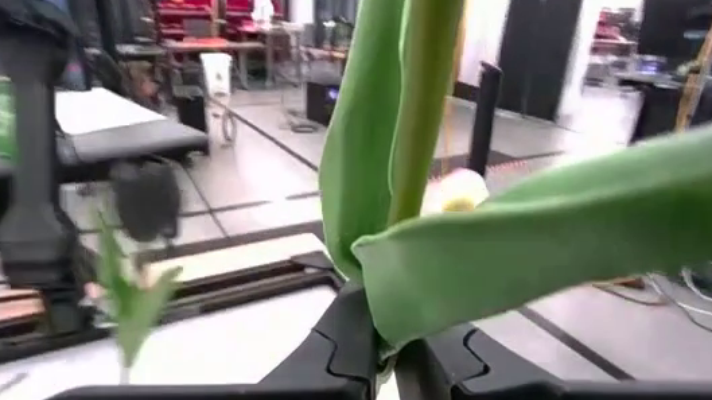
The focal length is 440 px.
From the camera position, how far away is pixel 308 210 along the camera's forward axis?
10.138ft

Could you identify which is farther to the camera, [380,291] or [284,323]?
[284,323]

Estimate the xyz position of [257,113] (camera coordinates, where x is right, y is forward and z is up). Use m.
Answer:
(-1.285, 5.713, 1.116)

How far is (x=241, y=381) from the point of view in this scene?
20.36 inches

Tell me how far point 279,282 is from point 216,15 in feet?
18.101

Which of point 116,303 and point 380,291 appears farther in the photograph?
point 116,303

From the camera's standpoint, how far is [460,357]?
0.065 metres

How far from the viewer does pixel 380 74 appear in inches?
3.33

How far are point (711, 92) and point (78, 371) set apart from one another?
280.7 cm

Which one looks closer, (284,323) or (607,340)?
(284,323)

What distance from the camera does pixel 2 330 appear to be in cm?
54.6

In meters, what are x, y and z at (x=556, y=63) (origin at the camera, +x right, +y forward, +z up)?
(2.430, 5.464, 1.648)

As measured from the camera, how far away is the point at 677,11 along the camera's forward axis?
8.259 feet

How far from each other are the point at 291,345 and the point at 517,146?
4598 mm

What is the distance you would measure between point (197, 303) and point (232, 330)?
7.6 cm

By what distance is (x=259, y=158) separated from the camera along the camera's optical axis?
4.167 metres

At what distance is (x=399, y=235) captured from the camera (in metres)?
0.070

